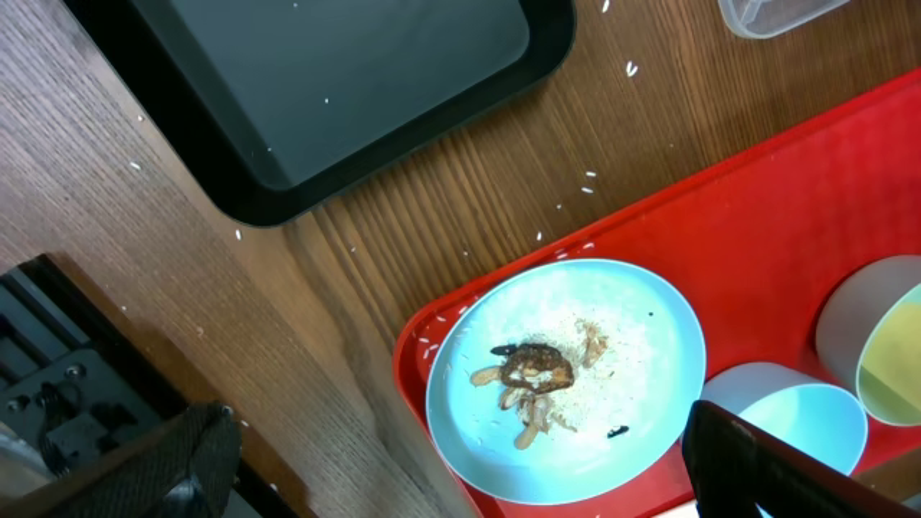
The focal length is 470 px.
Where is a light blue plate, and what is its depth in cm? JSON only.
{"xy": [554, 474], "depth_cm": 33.5}
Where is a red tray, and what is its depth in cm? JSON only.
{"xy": [756, 232], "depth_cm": 30.2}
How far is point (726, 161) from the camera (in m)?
0.284
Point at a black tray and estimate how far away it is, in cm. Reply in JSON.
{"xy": [253, 189], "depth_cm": 24.7}
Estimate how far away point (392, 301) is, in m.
0.288
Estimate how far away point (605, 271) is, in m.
0.288
